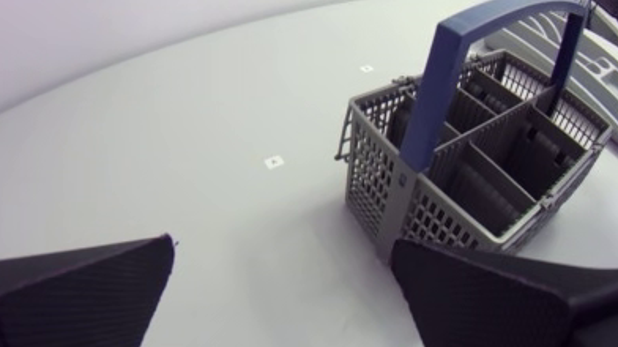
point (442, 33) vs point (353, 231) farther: point (353, 231)
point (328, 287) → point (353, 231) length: 6.1 cm
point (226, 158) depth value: 38.6 cm
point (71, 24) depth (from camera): 47.8 cm
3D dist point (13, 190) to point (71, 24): 31.2 cm
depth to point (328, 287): 28.2 cm
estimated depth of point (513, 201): 22.8 cm
